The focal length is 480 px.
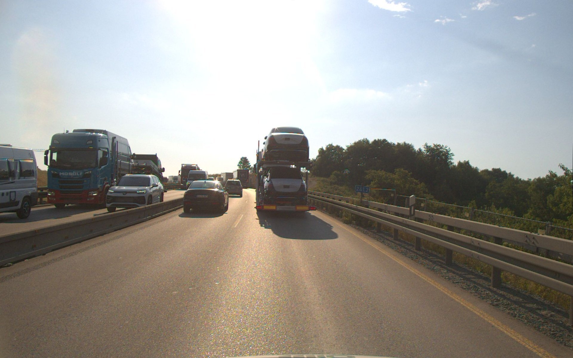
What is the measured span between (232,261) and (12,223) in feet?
34.7

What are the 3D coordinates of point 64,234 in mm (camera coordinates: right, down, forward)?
(-4993, 1228, 10590)

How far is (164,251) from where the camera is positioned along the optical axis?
10.4 m

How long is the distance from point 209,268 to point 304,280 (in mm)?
1921

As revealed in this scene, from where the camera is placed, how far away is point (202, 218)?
18.9 m

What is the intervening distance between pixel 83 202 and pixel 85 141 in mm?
2786

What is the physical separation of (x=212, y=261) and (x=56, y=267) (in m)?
2.66

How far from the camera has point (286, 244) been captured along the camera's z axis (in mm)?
11704

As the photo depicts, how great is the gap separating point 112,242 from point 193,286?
18.2 feet

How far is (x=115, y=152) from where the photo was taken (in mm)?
25618

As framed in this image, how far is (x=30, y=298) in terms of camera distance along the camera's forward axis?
6.04 metres

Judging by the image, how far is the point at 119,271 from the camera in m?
7.96

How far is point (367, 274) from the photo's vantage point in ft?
26.2

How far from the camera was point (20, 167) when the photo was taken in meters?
17.1

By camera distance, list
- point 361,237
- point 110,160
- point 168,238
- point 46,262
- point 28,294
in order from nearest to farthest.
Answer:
1. point 28,294
2. point 46,262
3. point 168,238
4. point 361,237
5. point 110,160

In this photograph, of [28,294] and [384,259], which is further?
[384,259]

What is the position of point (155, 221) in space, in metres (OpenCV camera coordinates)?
(-4.96, 1.57, 17.53)

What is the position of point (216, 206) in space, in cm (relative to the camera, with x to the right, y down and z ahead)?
(-325, 128, 2095)

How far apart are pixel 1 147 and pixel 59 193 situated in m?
7.14

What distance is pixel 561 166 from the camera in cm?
2011

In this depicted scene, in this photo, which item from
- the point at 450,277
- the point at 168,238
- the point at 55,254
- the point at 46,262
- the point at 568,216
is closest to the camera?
the point at 450,277

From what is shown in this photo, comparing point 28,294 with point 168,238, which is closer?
point 28,294

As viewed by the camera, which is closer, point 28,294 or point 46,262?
point 28,294
